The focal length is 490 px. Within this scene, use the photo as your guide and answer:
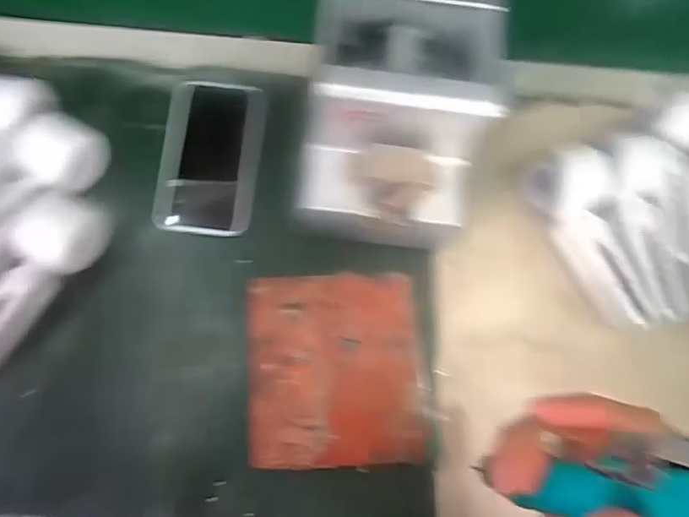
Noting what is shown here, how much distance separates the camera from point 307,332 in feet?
1.256

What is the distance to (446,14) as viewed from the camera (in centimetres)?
35.1

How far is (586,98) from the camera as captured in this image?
0.500 meters

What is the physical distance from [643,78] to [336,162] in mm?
331

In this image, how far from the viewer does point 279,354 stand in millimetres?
374

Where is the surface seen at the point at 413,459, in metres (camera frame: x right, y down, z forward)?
(0.051, 0.150, 0.368)

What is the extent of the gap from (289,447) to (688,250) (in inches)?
14.58

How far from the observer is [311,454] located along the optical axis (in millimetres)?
360

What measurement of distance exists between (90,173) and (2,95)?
89 mm

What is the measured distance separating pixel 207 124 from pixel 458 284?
0.279 m

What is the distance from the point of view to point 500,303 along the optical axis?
46.7 centimetres

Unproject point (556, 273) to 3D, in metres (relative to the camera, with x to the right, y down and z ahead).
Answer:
(0.192, 0.014, 0.460)

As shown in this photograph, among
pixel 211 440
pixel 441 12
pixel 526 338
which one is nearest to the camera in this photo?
pixel 441 12

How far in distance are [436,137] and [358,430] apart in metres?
0.228

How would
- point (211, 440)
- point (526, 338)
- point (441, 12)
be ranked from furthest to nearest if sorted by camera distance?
point (526, 338) > point (211, 440) > point (441, 12)

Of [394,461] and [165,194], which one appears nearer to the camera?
[394,461]

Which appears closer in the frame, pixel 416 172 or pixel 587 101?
pixel 416 172

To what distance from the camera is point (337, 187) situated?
0.362 meters

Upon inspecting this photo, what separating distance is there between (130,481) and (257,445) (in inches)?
4.87

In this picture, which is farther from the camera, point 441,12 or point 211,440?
point 211,440

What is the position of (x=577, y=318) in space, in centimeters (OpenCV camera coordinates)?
(20.7, 5.4, 45.3)

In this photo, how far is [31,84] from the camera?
0.402m

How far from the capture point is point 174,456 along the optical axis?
1.318ft
